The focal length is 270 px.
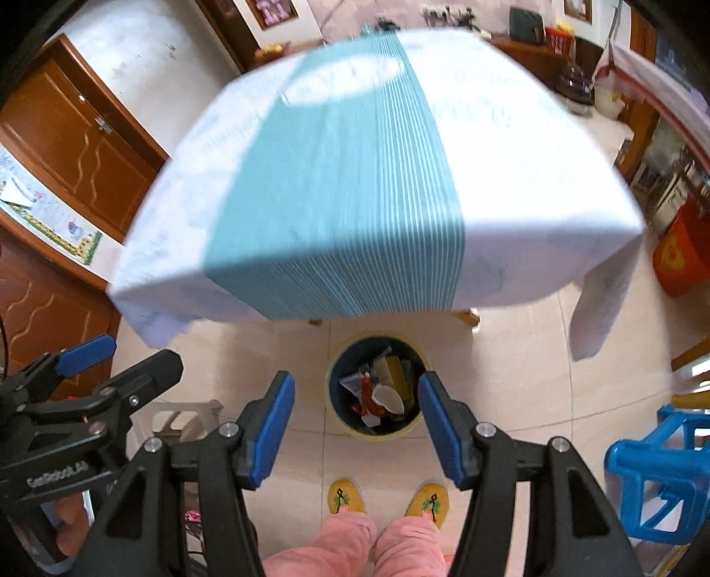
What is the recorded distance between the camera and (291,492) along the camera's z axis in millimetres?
712

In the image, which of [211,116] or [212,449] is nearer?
[212,449]

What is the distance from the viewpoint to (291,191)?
0.223 meters

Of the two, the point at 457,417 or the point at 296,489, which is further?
the point at 296,489

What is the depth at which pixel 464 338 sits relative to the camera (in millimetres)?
736

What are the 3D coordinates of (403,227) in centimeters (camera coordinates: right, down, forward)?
(3.2, -5.3, 17.9)

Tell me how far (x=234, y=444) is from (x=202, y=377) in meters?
1.076

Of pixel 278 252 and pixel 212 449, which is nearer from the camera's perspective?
pixel 212 449

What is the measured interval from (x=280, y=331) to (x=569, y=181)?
90.2 cm

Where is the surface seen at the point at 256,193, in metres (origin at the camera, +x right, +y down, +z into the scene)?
(-0.098, -0.110, 0.237)

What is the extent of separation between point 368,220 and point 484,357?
65.9cm

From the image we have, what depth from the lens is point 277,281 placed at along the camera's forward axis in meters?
0.230

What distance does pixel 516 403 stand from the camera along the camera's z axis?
0.632m

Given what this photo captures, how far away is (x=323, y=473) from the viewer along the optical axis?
28.18 inches

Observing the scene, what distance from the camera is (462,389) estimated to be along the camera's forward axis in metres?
0.691

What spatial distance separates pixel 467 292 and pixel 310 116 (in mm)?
274

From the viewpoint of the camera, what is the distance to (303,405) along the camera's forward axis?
0.811 metres

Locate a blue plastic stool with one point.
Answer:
(652,475)
